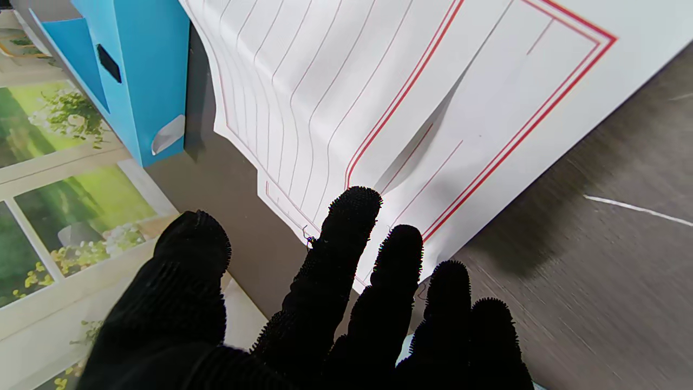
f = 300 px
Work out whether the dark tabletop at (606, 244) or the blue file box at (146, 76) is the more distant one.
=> The blue file box is farther.
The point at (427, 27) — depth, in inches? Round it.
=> Close to 5 in.
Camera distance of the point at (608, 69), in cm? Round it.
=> Approximately 9 cm.
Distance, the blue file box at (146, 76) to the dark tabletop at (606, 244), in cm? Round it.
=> Somewhere around 33 cm.
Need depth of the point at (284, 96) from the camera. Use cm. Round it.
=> I'd say 19 cm.
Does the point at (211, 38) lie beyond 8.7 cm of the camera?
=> yes
